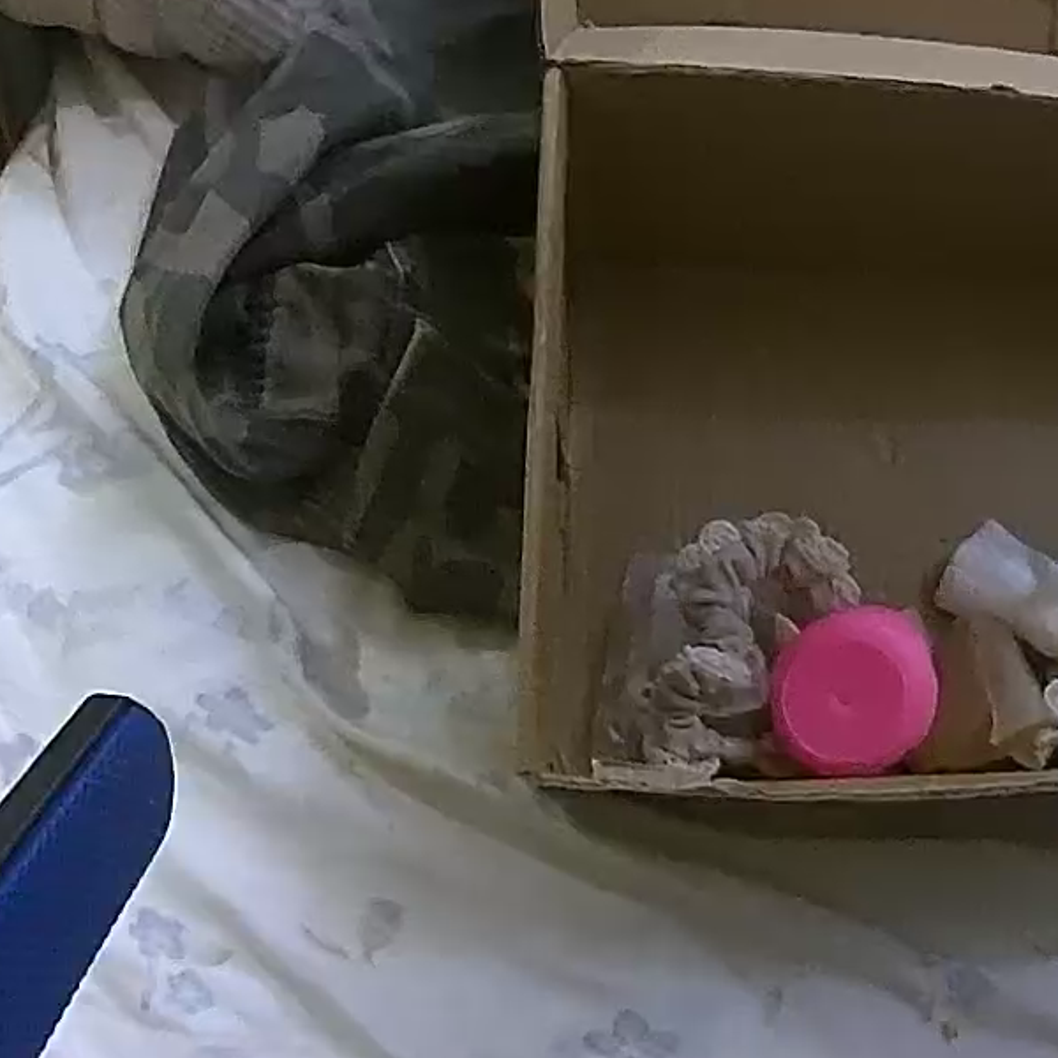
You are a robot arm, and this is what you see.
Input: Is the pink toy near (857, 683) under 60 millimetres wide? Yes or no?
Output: yes
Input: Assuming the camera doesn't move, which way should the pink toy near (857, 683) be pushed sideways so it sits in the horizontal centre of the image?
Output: left
